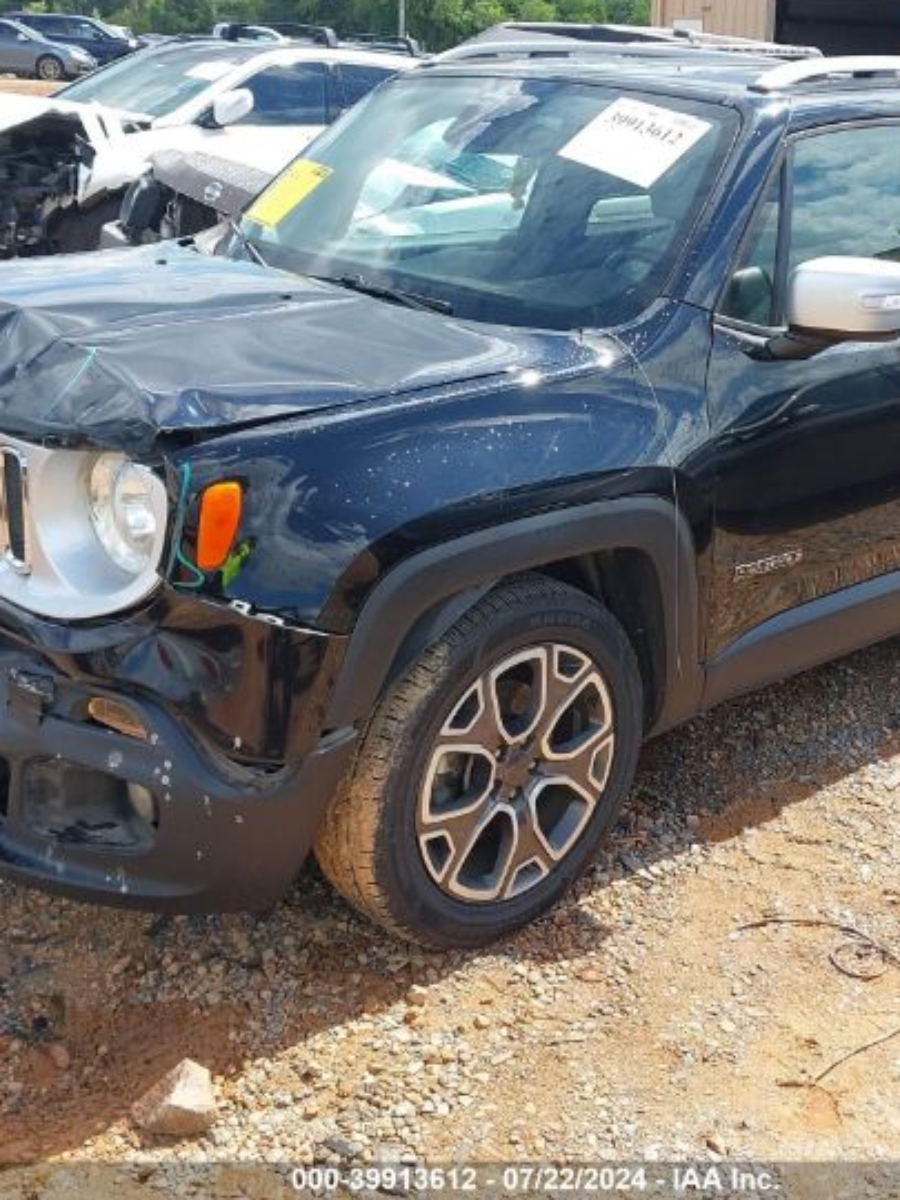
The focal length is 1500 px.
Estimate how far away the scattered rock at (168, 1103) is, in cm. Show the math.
Edges: (130, 1109), (217, 1108)
Actual size: about 16.0 cm
Apparent size = sqrt((217 - 130)^2 + (1109 - 1108)^2) = 87 px
Depth = focal length * actual size / apparent size = 1500 * 16.0 / 87 = 275.9 cm
